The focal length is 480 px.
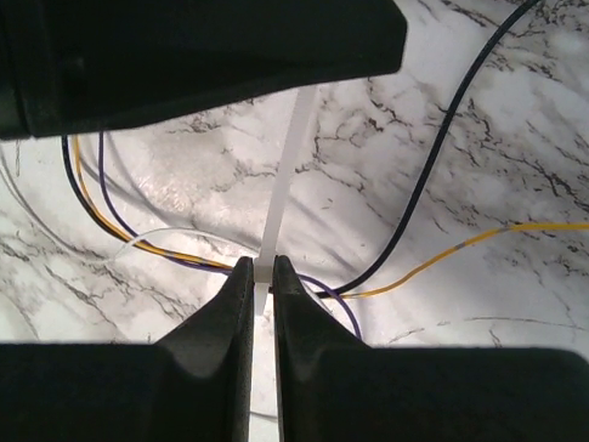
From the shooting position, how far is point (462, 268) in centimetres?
17.9

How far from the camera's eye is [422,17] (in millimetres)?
166

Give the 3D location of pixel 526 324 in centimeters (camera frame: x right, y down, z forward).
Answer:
(8.4, 3.8, 17.7)

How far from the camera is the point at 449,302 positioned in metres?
0.182

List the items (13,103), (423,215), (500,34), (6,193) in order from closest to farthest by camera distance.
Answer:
(13,103)
(500,34)
(423,215)
(6,193)

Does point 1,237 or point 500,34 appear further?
point 1,237

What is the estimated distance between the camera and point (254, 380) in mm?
83

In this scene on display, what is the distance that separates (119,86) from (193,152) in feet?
0.383

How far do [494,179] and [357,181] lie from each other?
0.158 ft

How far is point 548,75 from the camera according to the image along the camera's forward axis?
159 mm

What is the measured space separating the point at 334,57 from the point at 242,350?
6.3 centimetres

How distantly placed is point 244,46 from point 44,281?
193 millimetres

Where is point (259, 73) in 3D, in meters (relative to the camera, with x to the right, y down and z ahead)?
(-0.007, -0.030, 0.095)

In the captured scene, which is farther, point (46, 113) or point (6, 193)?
point (6, 193)

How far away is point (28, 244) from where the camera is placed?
23.1 cm

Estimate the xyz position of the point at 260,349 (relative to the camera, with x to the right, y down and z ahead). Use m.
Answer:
(-0.008, 0.029, 0.107)

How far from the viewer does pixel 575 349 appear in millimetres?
174

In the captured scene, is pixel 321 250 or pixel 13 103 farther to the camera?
pixel 321 250

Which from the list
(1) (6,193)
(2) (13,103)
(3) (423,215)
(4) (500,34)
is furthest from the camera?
(1) (6,193)

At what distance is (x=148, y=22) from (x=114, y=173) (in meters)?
0.140

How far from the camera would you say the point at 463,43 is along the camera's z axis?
0.537 feet

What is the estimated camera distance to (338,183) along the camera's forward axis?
7.27 inches

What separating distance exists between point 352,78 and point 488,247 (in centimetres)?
9.7
